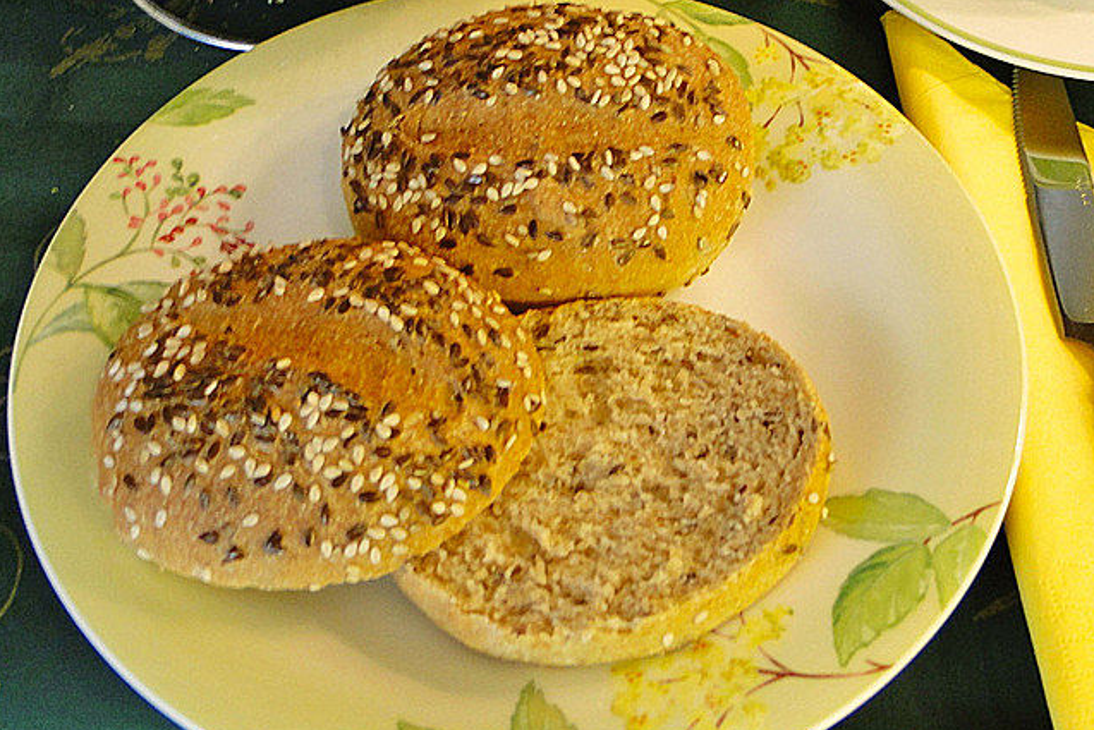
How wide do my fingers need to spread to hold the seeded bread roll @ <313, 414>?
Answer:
About 8.6 cm.
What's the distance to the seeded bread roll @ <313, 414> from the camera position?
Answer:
About 27.9 cm.
